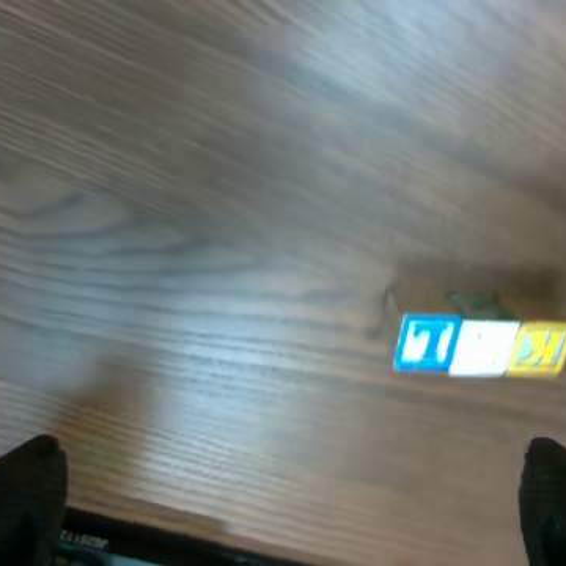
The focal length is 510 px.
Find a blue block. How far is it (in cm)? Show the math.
Pixel: (430, 330)
Edges: (398, 341), (454, 344)
Size in the image = √((454 − 398)² + (344 − 341)²) = 56 px
True size ≈ 2.9 cm
Depth = focal length × true size ÷ size in the image = 510 × 2.9 ÷ 56 = 26.4 cm
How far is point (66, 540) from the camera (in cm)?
29.7
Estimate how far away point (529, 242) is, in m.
0.267
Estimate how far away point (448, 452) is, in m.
0.325
